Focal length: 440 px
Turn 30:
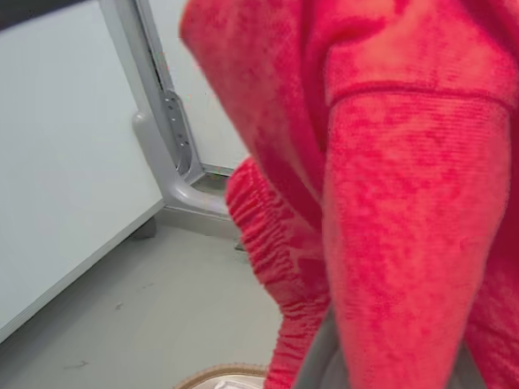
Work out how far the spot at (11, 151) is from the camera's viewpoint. 651 mm.
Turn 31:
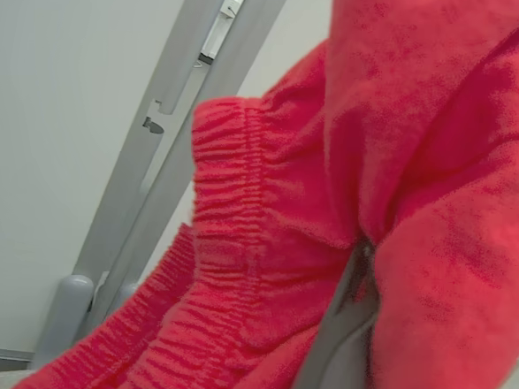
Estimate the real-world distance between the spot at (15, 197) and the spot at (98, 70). 184 mm.
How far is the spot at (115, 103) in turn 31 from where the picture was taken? 529 mm.
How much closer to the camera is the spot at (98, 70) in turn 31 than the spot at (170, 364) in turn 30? 165 mm.
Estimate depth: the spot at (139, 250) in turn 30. 912 mm.
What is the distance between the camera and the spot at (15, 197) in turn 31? 572 mm.
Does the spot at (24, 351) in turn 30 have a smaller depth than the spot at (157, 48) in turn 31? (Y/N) N.
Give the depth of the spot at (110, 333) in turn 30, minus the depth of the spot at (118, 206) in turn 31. 148 mm.
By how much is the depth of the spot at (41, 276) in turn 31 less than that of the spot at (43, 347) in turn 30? 114 mm.
